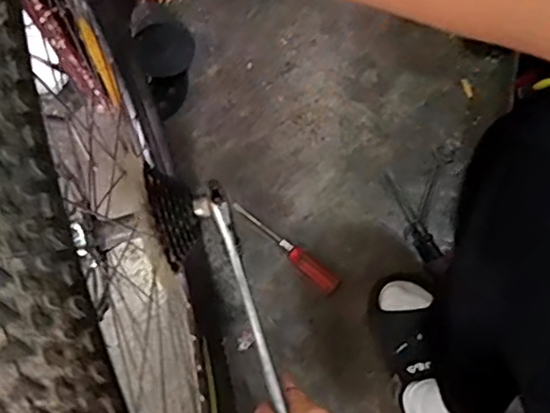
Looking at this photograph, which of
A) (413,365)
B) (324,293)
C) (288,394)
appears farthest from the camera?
(324,293)

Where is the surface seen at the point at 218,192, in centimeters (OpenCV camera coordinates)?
(-5.1, -1.2, 53.5)

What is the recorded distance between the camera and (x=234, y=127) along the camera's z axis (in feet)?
3.092

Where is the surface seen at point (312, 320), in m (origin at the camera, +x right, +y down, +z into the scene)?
(0.055, 0.167, 0.874)

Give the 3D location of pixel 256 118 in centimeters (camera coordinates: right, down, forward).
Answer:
(-2.9, -14.0, 94.6)

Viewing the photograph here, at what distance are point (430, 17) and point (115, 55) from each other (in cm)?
56.3

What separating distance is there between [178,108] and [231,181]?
0.166m

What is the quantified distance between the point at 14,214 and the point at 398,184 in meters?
0.756

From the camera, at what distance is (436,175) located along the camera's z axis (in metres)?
0.919

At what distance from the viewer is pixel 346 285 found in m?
0.884

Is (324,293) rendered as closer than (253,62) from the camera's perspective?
Yes

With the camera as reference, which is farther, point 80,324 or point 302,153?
point 302,153

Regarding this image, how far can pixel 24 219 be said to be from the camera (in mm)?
232

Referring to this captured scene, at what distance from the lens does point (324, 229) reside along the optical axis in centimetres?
91.2

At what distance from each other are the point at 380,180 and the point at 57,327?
742mm

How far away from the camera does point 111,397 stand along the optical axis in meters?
0.252

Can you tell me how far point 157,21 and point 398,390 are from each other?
2.228 feet

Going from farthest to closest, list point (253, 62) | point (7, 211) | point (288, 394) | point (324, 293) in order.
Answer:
point (253, 62), point (324, 293), point (288, 394), point (7, 211)

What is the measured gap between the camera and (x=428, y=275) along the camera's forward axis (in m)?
0.868

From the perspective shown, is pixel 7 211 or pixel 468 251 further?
pixel 468 251

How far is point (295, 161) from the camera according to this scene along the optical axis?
930 mm

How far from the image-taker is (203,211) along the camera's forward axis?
553 millimetres
